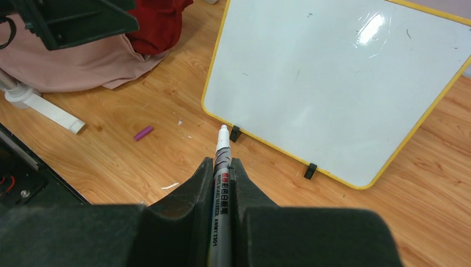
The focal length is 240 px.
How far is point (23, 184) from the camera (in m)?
0.444
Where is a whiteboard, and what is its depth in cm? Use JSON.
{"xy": [332, 70], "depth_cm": 36.5}
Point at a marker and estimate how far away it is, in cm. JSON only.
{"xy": [223, 239], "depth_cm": 8.8}
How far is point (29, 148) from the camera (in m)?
0.488
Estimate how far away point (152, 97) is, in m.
0.542
